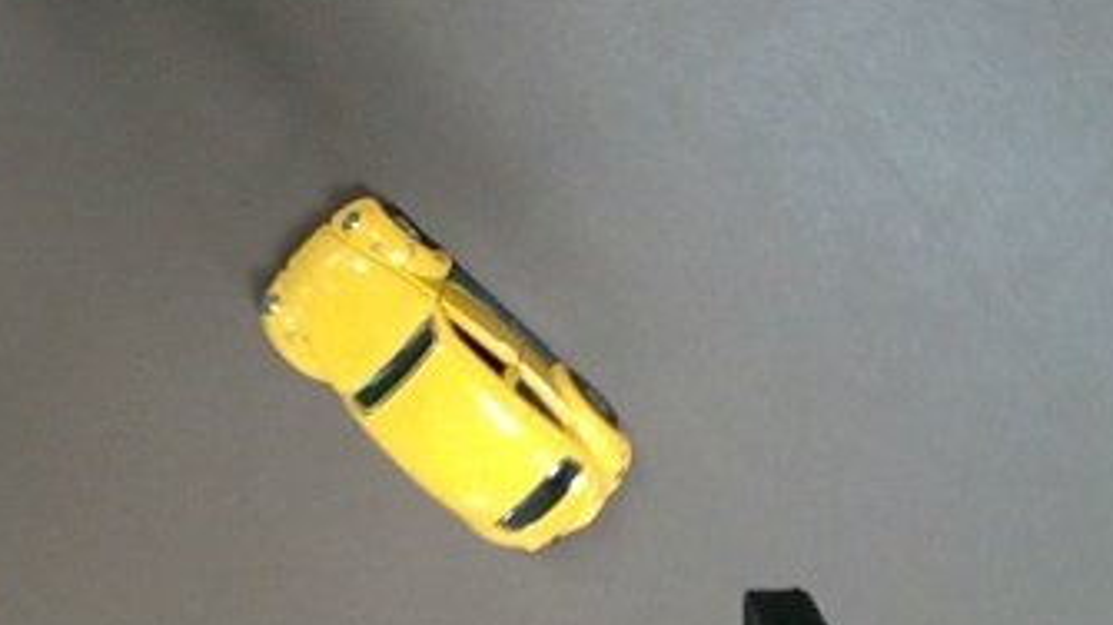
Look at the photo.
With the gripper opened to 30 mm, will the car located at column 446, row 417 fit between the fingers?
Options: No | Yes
No
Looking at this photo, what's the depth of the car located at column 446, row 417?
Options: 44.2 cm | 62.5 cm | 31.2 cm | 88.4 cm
31.2 cm
